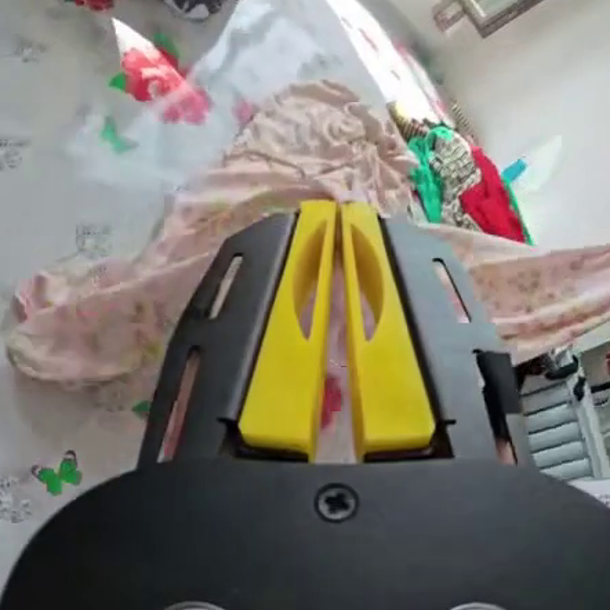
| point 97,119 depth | 358 millimeters |
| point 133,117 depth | 396 millimeters |
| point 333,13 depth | 1071 millimeters |
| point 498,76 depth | 1820 millimeters |
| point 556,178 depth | 1724 millimeters |
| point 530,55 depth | 1660 millimeters |
